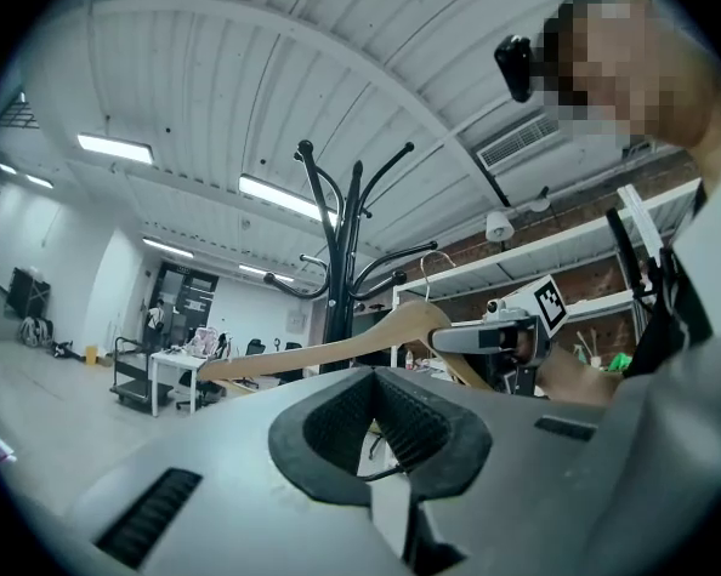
I want to know how far the surface at (537,278) is from the surface at (335,216). [centimeters] Return JSON.

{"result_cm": 201}

Which one is more distant from the lens: the surface at (299,214) or the surface at (222,251)? Return JSON.

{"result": "surface at (222,251)"}

Check which of the surface at (199,324) and the surface at (537,278) is farther from the camera. Return JSON.

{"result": "surface at (199,324)"}

What distance is the surface at (222,229) from the camera at, in centimeters? Return JSON.

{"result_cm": 283}

What's the camera's distance to the surface at (335,216), in centimeters? Return JSON.

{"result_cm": 180}

Need depth of the surface at (283,326) from the camera. [centimeters] Return JSON.

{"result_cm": 480}

How far is the surface at (299,214) located from the surface at (199,324), in centimeters? Return JSON.

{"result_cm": 427}

how far is the surface at (283,326) from the surface at (222,229) in real life
[centimeters] Return JSON.

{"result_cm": 292}

